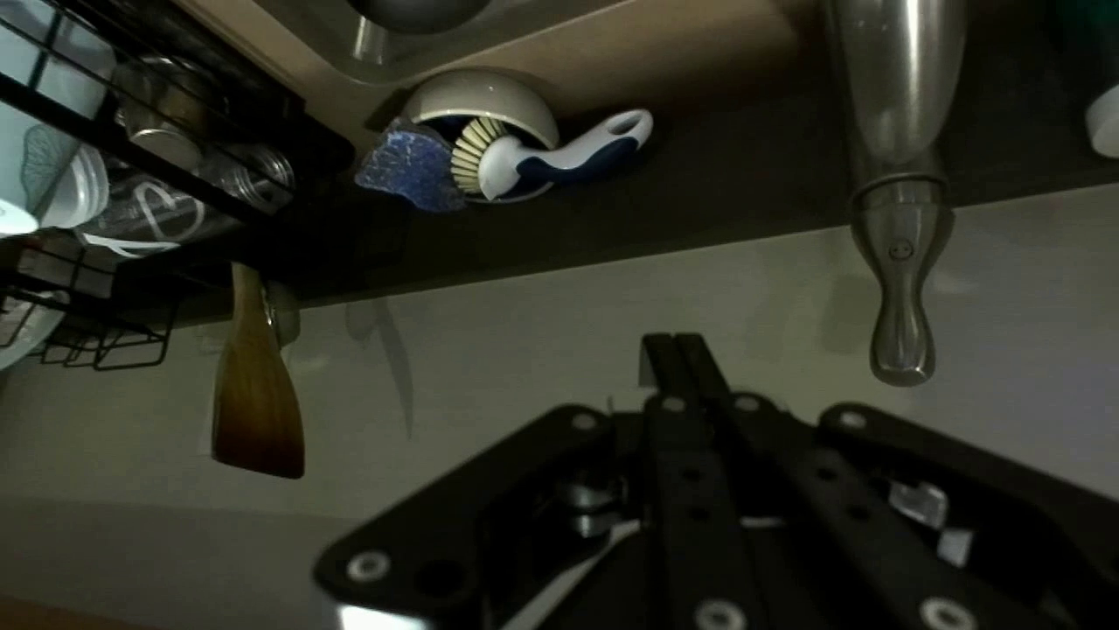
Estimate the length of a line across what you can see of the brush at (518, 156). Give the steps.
Physical size ≈ 14.2 cm
Endpoints: (451, 160), (635, 151)
Size in pixels = √((635 - 451)² + (160 - 151)²) = 184 px
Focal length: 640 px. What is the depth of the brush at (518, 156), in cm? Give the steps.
Distance = focal length × physical size / size in pixels = 640 × 14.2 / 184 = 49.4 cm
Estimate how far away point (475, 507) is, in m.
0.097
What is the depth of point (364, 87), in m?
0.504
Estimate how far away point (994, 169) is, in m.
0.405
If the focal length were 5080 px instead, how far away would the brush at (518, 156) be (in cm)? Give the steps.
Distance = focal length × physical size / size in pixels = 5080 × 14.2 / 184 = 392.0 cm
